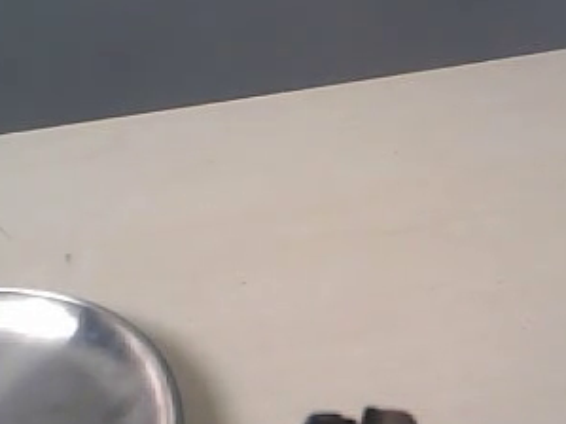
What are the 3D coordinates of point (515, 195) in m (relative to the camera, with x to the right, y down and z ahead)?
(0.128, -0.009, 0.506)

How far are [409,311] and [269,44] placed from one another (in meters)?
0.512

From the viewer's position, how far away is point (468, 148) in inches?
22.01

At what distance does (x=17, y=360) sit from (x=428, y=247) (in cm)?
20.6

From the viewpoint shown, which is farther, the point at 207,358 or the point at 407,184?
the point at 407,184

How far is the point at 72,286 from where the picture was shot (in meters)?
0.497

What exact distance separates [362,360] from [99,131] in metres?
0.315

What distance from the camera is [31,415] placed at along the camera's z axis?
408 mm

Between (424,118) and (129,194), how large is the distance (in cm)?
19.3

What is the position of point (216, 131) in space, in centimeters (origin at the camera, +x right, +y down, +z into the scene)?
(-4.4, -5.4, 62.8)

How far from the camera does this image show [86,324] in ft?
1.444

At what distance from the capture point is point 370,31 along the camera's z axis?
89.3 cm

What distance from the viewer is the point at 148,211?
1.813 ft

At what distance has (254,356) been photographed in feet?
1.392

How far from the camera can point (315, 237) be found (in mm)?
503

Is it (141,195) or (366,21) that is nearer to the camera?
(141,195)

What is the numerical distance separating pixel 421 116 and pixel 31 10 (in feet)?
1.409

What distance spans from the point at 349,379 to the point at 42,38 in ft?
1.932

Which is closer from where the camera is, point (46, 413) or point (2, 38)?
point (46, 413)

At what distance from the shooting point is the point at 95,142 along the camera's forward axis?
64.0 cm

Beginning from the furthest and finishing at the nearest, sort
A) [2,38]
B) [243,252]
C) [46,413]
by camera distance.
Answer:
[2,38] > [243,252] > [46,413]

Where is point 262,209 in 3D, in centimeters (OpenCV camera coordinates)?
(-1.2, -0.2, 53.6)

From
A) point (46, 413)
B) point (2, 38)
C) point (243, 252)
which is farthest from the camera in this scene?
point (2, 38)
